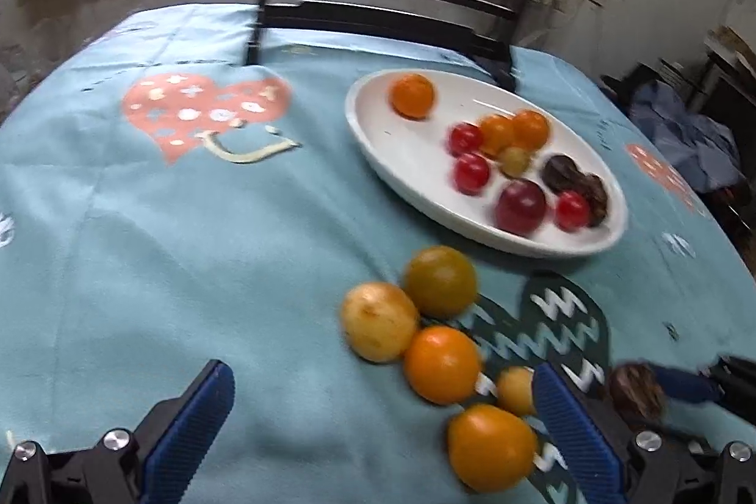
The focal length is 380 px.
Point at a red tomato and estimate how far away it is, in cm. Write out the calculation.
Position in the image: (471, 172)
Edge pixels: (466, 194), (476, 153)
Size in the image = √((476 - 466)² + (194 - 153)²) = 42 px
Real size ≈ 3.1 cm
Depth = focal length · real size / size in the image = 380 · 3.1 / 42 = 28.0 cm
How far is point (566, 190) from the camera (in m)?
0.293
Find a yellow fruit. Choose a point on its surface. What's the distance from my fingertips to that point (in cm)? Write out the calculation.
Where the fingertips would meet: at (381, 352), depth ≈ 13.1 cm
Yellow fruit: at (380, 318), depth ≈ 16.4 cm
Ahead = object depth - fingertip depth = 16.4 - 13.1 = 3.3 cm
Right of the fingertips ≈ 0.0 cm
Down from the fingertips ≈ -0.7 cm
Distance = √(ahead² + right² + down²) = √(3.3² + 0.0² + (-0.7)²) = 3.4 cm
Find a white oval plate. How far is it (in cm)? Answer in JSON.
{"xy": [407, 153], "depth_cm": 29.3}
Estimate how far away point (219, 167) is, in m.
0.237
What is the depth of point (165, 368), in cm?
14.8
